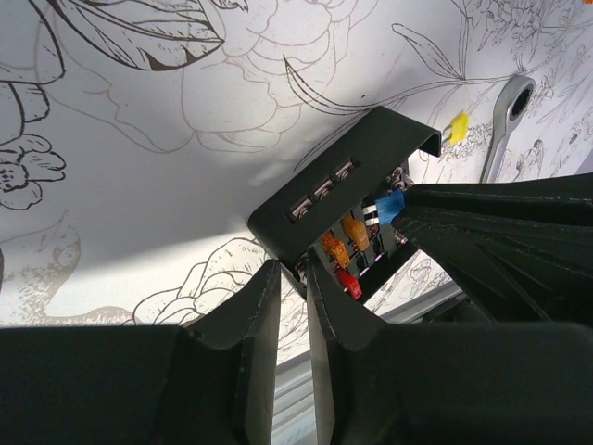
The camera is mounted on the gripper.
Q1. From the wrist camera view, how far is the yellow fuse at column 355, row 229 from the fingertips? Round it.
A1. 4 cm

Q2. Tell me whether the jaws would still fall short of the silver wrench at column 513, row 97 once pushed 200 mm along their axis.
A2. Nope

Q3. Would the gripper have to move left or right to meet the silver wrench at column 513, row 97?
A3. Right

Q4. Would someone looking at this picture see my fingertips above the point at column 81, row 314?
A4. Yep

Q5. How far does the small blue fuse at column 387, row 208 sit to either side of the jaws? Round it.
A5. Right by 5 cm

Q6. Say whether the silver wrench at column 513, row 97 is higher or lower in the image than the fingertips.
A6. Higher

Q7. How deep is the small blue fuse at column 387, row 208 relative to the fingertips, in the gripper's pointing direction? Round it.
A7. 3 cm

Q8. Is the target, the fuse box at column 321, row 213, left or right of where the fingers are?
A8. Right

